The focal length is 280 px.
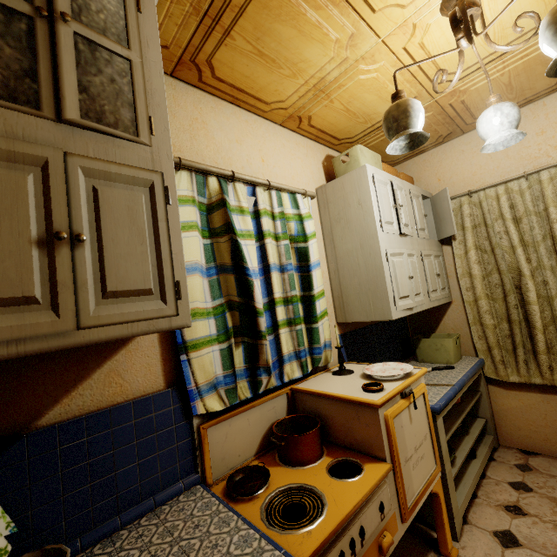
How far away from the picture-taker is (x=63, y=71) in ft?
2.47

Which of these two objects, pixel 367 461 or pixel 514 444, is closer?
pixel 367 461

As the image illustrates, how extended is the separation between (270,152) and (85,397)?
1808mm

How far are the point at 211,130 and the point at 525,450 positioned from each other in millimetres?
3602

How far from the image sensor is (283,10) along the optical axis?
4.26 ft

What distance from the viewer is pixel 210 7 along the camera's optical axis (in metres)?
1.24

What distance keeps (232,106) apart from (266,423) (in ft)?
6.56

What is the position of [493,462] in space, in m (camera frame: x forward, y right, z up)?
(2.34, 1.81, -1.55)

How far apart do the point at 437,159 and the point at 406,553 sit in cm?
321

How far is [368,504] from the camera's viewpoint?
1145 millimetres

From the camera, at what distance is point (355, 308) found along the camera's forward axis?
2.11 metres

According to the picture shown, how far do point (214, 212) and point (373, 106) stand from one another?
150 cm

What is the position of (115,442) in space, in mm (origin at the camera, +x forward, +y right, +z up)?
(1110, -651, -654)

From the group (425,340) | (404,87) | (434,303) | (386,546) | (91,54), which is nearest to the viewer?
(91,54)

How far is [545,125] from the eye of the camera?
2.26 meters

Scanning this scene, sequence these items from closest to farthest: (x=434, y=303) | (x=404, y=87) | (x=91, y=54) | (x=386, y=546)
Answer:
(x=91, y=54) < (x=386, y=546) < (x=404, y=87) < (x=434, y=303)

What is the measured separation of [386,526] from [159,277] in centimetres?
143

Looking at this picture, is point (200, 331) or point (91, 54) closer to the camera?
point (91, 54)

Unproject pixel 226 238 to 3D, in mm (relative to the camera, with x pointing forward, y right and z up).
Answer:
(1536, -286, 223)

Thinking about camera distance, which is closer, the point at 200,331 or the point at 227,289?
the point at 200,331

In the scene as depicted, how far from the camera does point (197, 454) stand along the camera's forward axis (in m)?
1.30

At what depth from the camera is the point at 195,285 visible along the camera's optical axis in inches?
54.4

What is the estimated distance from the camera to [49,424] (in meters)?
1.01
